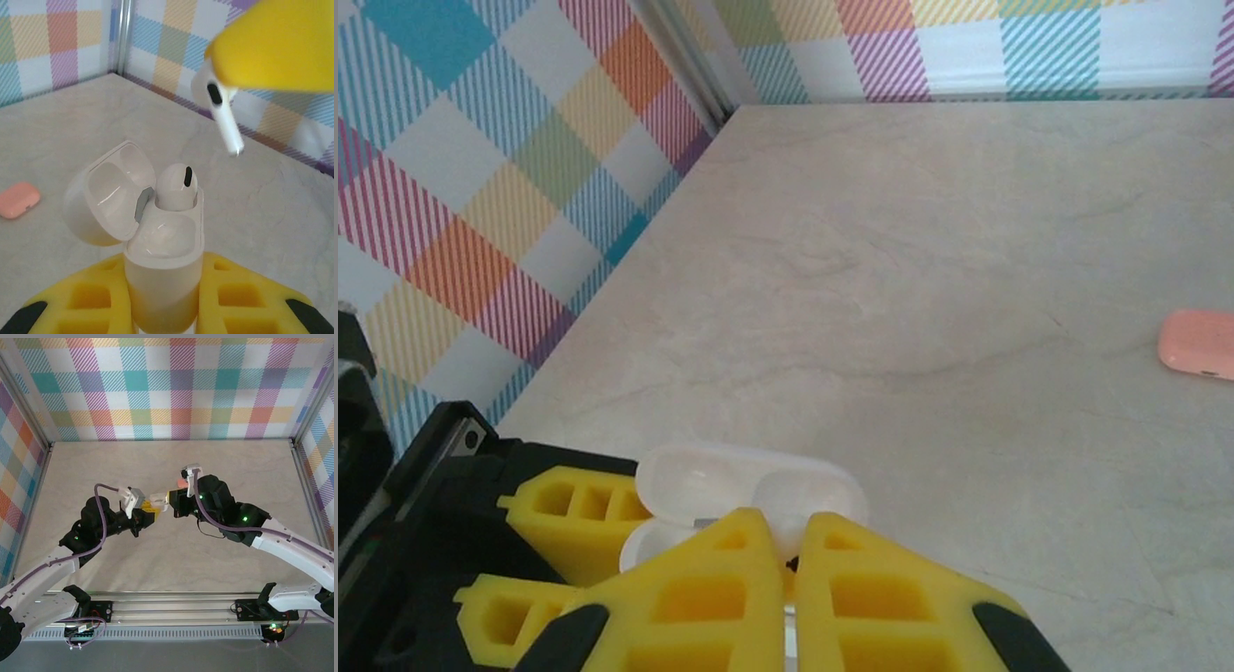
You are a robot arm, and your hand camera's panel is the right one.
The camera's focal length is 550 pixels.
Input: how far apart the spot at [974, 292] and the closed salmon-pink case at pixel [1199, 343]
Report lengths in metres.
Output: Somewhere around 0.161 metres.
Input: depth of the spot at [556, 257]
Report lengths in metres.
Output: Somewhere near 0.700 metres.
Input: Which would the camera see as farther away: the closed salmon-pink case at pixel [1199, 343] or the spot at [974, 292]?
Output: The spot at [974, 292] is the farther one.
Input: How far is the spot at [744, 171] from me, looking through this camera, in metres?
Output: Its depth is about 0.704 metres.
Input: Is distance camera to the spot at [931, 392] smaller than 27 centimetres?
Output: no
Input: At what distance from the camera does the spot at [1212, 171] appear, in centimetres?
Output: I'd say 43.4 centimetres.
